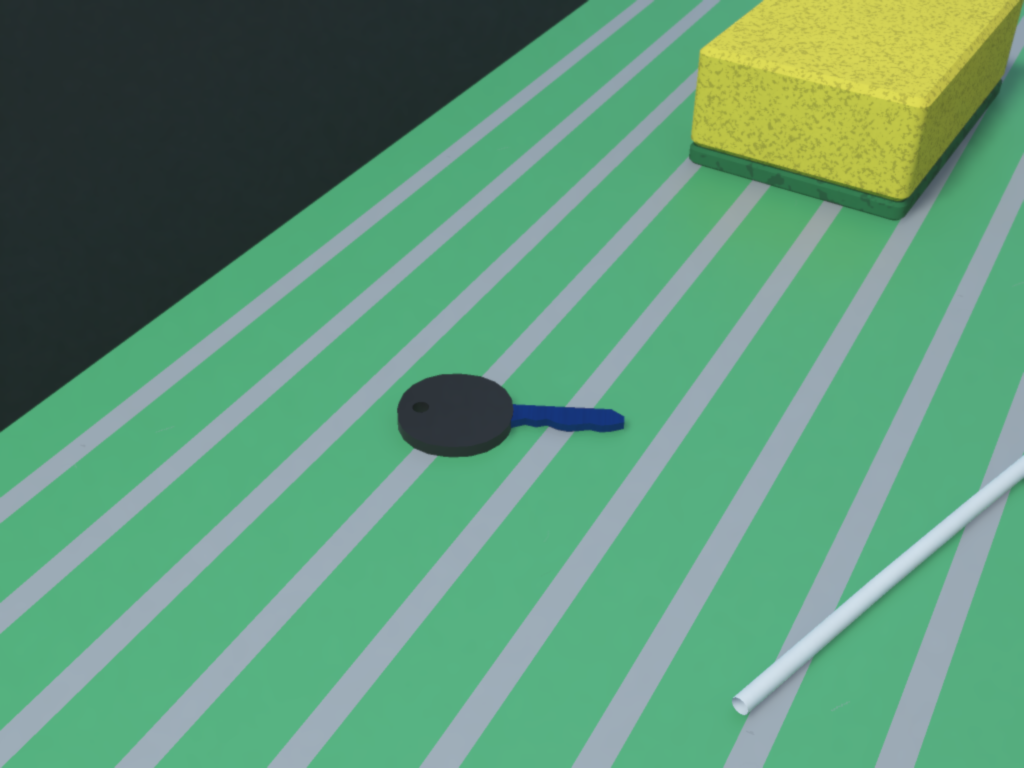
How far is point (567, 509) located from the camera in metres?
0.271

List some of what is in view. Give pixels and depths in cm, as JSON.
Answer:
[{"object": "key", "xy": [481, 416], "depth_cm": 29.1}]

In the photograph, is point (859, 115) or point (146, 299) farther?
point (146, 299)

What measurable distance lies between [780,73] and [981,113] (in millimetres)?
98

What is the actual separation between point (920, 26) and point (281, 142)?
1.065 ft

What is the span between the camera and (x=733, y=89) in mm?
373

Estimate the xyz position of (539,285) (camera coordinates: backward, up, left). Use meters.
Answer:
(-0.340, 0.027, -0.008)

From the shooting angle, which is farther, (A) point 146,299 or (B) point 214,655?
(A) point 146,299

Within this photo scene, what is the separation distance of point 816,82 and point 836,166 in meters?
0.026

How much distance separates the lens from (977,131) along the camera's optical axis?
1.360ft

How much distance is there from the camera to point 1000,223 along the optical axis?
0.368 meters

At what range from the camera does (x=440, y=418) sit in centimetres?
29.0

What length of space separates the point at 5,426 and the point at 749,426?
333mm

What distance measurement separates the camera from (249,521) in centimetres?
26.7

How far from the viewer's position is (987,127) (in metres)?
0.417

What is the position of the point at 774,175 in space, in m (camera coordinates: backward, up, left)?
(-0.381, 0.064, -0.080)

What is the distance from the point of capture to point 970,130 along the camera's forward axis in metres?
0.413
